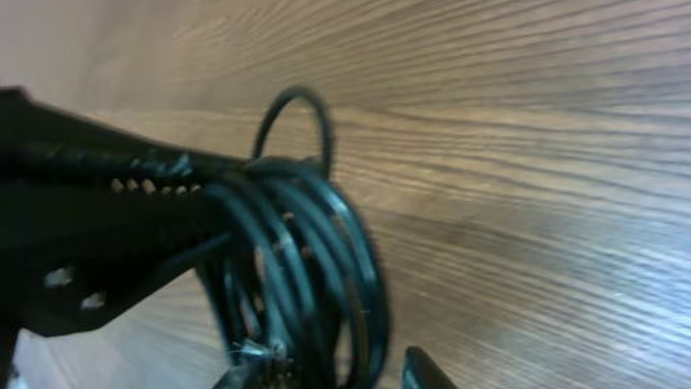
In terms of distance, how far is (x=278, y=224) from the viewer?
113mm

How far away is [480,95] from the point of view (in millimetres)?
275

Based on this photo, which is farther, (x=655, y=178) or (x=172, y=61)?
(x=172, y=61)

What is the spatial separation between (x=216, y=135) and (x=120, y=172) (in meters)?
0.36

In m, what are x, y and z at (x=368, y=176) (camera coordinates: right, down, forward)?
(0.016, -0.012, 0.316)

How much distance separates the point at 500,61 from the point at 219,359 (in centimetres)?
31.0

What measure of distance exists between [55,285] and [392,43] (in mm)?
279

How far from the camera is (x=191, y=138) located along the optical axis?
0.51 metres

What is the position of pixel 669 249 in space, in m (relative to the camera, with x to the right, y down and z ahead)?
(0.140, 0.024, 0.190)

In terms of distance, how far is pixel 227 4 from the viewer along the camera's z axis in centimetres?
54.5

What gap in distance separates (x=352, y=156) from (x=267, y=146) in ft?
0.35

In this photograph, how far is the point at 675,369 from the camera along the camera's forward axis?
0.18 meters

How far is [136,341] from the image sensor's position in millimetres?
463

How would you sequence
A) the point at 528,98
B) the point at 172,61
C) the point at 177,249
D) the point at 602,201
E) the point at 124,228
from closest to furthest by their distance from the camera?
1. the point at 124,228
2. the point at 177,249
3. the point at 602,201
4. the point at 528,98
5. the point at 172,61

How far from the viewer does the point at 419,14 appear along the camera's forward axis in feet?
1.07

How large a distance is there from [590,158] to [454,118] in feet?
0.28

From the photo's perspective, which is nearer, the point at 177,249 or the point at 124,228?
the point at 124,228

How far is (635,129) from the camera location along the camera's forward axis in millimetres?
213

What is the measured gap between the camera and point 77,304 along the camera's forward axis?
5.40 inches

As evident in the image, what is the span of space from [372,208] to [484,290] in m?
0.10

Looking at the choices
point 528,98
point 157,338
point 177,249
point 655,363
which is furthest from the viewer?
point 157,338

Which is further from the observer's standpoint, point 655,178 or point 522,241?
point 522,241

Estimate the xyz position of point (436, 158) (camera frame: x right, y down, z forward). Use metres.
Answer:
(0.057, -0.022, 0.282)
